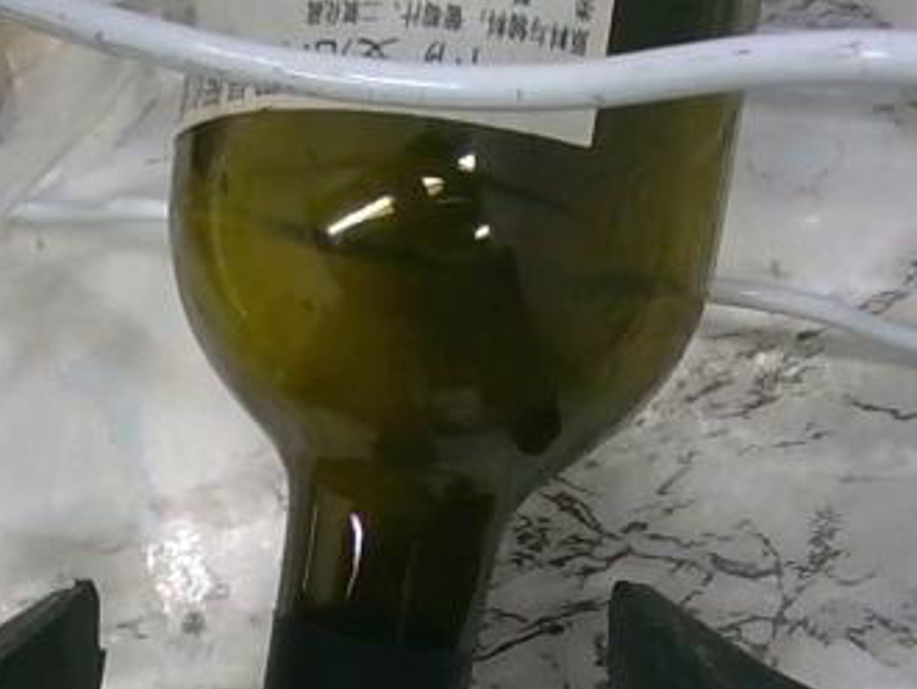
[INFO] required lateral move for the bottle @ 434,301: right
[INFO] tool tip to the bottle @ 434,301 along axis (millimetres): 15
